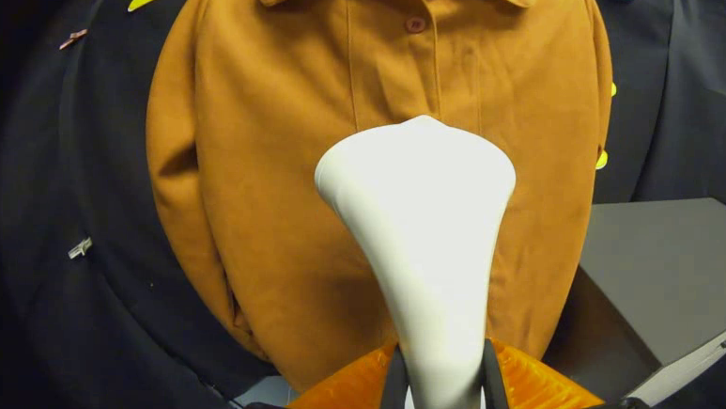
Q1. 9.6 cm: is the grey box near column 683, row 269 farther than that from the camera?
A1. Yep.

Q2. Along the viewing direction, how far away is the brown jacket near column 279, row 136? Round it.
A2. Close to 22 cm.

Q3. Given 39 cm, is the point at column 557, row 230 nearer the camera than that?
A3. Yep.

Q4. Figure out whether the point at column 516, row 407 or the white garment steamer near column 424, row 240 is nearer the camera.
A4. The point at column 516, row 407 is nearer the lens.

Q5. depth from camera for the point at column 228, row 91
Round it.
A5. Roughly 20 cm from the viewpoint.

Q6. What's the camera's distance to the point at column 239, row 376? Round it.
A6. Somewhere near 96 cm.

